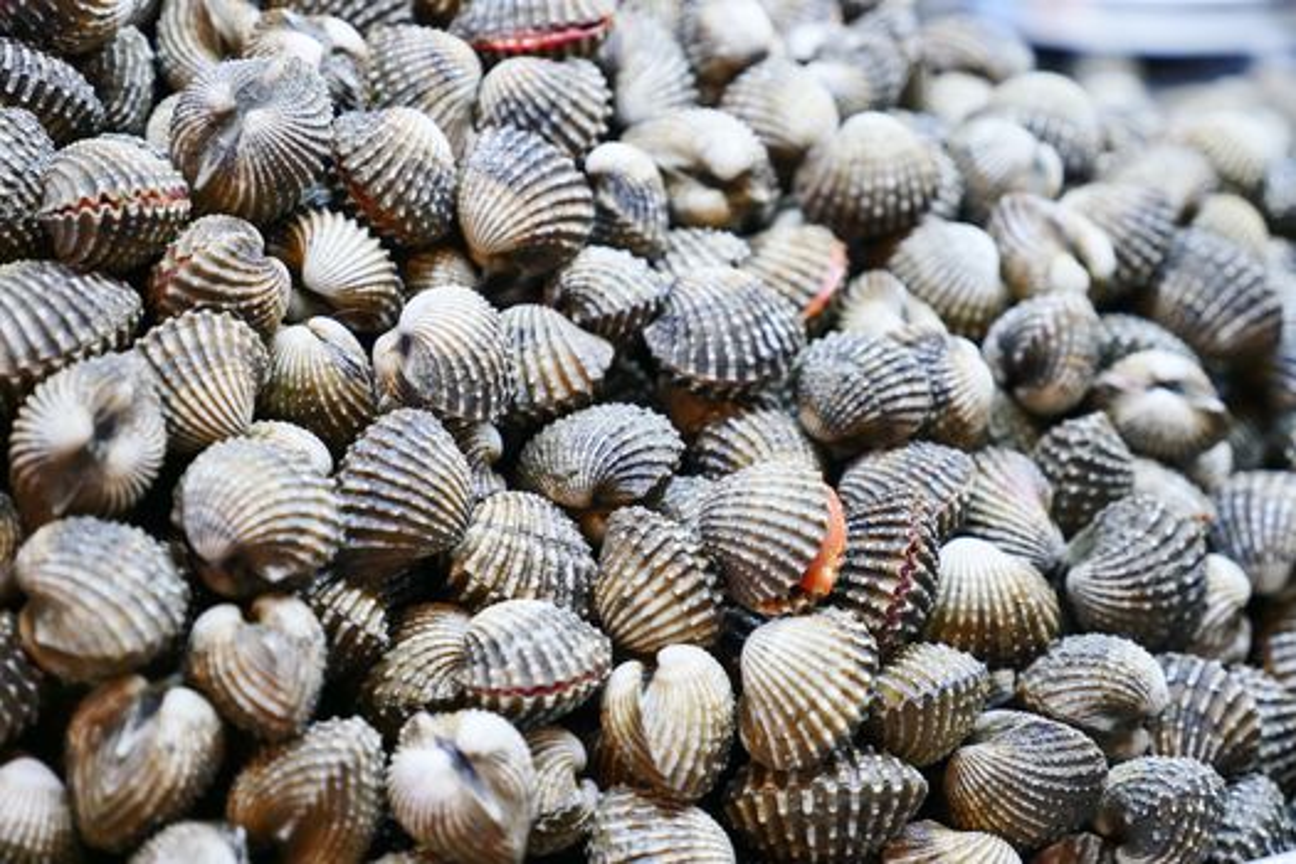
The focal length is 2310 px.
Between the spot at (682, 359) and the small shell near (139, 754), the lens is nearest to the small shell near (139, 754).
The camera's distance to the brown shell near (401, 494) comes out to 409 millimetres.
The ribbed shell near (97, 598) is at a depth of 379 millimetres.
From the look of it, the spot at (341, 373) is 424 millimetres from the camera.
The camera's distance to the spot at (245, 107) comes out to 431 millimetres.
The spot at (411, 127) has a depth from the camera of 445 millimetres.
